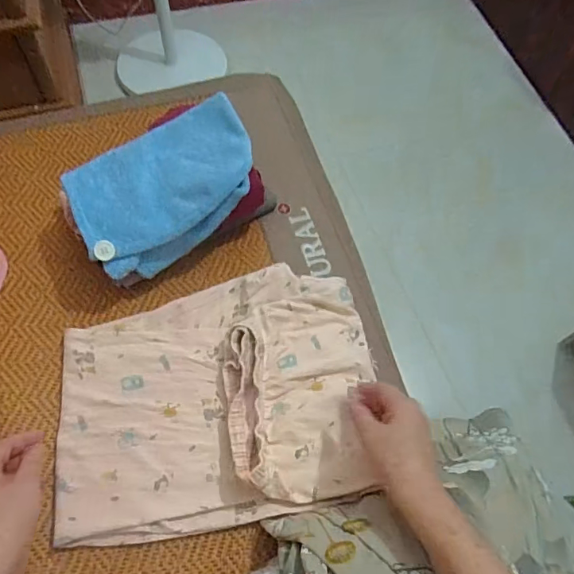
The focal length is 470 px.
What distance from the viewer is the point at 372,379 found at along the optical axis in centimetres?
54.0

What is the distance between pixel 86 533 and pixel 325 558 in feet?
0.783

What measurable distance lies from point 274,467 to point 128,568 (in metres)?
0.172

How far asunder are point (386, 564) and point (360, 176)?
119.3cm

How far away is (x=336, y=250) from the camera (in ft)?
2.091

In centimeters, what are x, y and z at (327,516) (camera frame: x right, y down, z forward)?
(3.7, 21.1, 43.3)

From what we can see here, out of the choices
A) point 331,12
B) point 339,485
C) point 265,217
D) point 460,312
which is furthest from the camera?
point 331,12

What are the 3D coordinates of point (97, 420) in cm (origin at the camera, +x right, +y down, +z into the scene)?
(-20.4, 14.4, 50.7)

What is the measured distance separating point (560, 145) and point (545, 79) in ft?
1.365

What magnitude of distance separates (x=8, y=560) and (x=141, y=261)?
0.305 metres

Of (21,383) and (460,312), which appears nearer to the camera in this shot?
(21,383)

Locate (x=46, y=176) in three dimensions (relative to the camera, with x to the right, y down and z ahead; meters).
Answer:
(-0.340, -0.156, 0.666)

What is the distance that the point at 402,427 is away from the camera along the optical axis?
0.420m

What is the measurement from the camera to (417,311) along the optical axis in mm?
1150

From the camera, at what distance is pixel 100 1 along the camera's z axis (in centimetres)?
155.2

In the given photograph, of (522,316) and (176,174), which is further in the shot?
(522,316)

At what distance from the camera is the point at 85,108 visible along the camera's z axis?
71.3 cm

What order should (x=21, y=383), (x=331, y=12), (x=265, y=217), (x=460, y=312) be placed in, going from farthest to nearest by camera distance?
(x=331, y=12), (x=460, y=312), (x=265, y=217), (x=21, y=383)

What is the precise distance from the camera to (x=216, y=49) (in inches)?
60.45

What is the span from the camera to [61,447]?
1.623 feet

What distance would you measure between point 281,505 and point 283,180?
0.425m

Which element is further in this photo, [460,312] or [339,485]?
[460,312]

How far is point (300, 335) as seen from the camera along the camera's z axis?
1.804 feet
